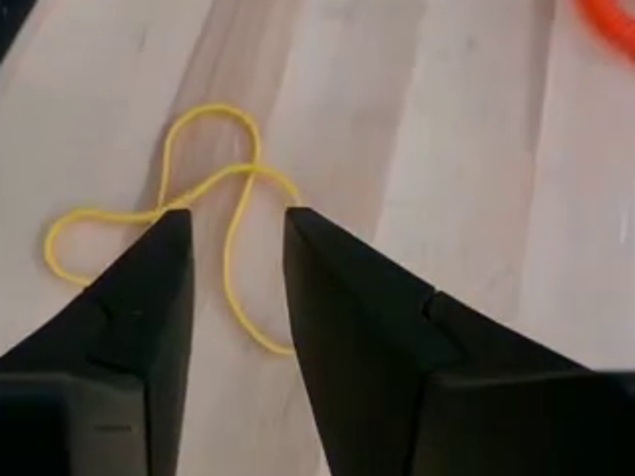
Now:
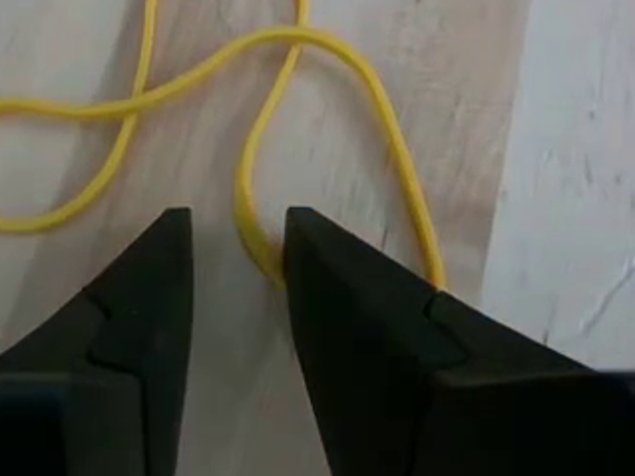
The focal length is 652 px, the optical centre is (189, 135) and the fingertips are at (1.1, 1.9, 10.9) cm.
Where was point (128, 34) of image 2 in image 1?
[153, 170]
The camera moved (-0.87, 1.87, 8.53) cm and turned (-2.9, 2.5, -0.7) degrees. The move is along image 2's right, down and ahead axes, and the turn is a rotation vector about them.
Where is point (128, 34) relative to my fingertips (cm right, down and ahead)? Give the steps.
Match in image 1: (153, 170)
Lens distortion: small
With the camera's turn undone = (153, 170) rotated by (2.9, -2.5, 0.7) degrees = (124, 136)
Parallax in y = 136 - 34 = 102 px
Pixels from centre = 136 - 135 = 1 px
Depth = (focal length × move down - pixels from centre × move ahead) / parallax = (652 × 1.87 - 1 × 8.53) / 102 = (1219.24 - 8.53) / 102 = 1210.71 / 102 = 11.9 cm
Right of the camera = (x - centre x) × depth / focal length = (128 - 189) × 11.9 / 652 = -1.1 cm
Down from the camera = (y - centre y) × depth / focal length = (34 - 135) × 11.9 / 652 = -1.8 cm
Offset = (right, down, depth) - fingertips = (-1.1, -1.8, 11.9) - (1.1, 1.9, 10.9) = (-2.2, -3.7, 1.0) cm
If I closed now, would that point be between the fingertips? no
